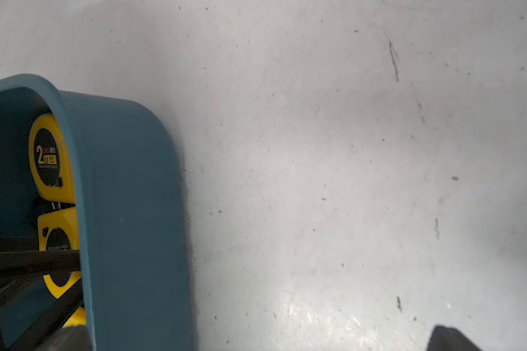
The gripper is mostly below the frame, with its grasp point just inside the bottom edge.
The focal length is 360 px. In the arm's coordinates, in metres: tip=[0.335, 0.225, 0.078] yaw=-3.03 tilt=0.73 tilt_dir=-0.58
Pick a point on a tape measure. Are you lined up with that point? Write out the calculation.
Tape measure: at (47, 147)
Where the gripper would land if lowered straight down: (348, 273)
Gap right in the picture ≈ -0.192 m
Gap up in the picture ≈ 0.046 m
Picture right, in the arm's axes = (cos(yaw), sin(yaw)) = (cos(-3.03), sin(-3.03)) = (-0.994, -0.111)
Picture up, in the arm's axes = (-sin(yaw), cos(yaw)) = (0.111, -0.994)
Move = gap right · picture right + gap up · picture up = -0.192 · (-0.994, -0.111) + 0.046 · (0.111, -0.994) = (0.196, -0.024) m
Goal = tip + move = (0.335, 0.225) + (0.196, -0.024) = (0.531, 0.201) m
Distance to move = √(0.196² + (-0.024)²) = 0.197 m
Lined up (within 0.02 m)? 0.197 ≥ 0.02, so no
